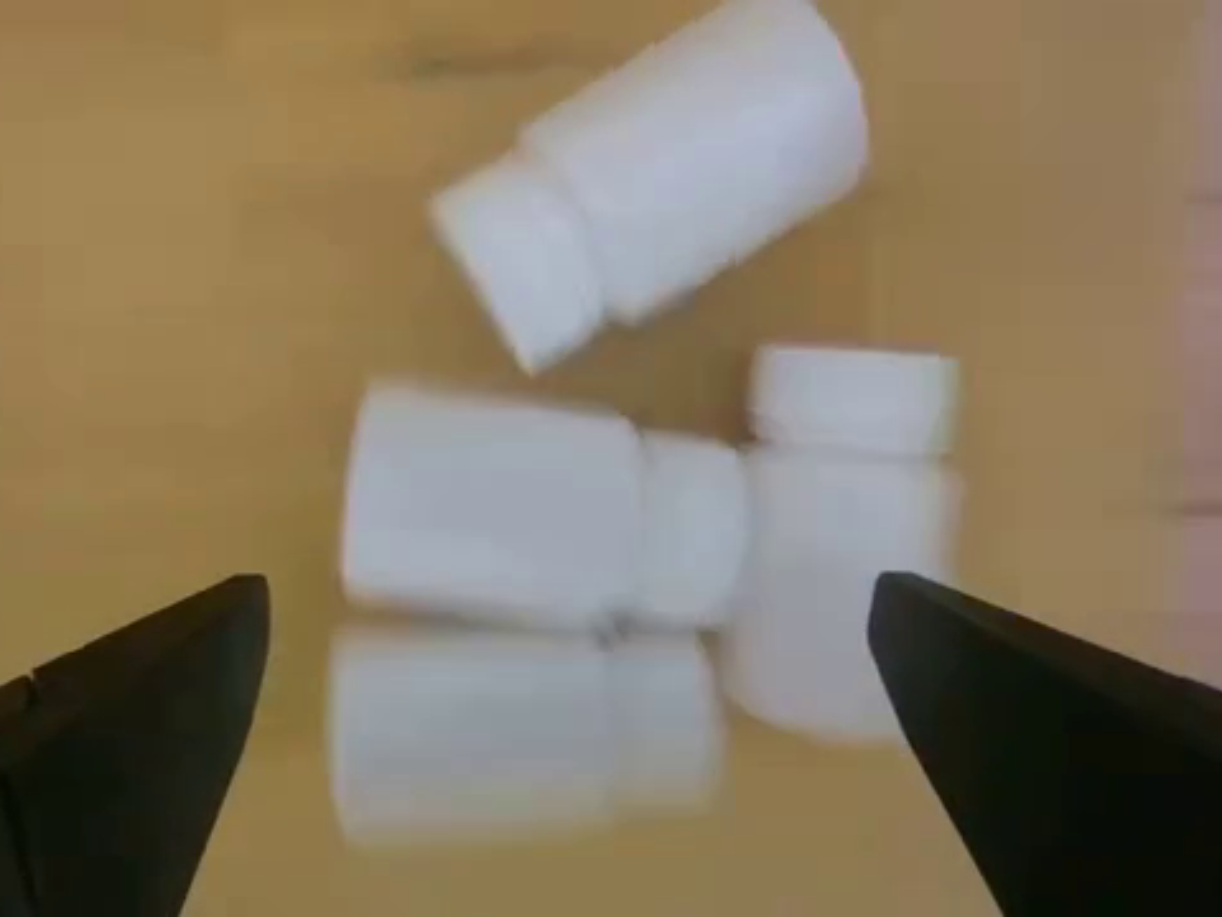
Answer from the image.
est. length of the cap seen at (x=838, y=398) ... 3.4 cm
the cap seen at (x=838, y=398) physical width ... 1.7 cm
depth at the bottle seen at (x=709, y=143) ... 12.7 cm
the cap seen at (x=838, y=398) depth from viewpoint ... 14.3 cm
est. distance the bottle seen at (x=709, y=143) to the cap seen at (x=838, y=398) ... 4.9 cm
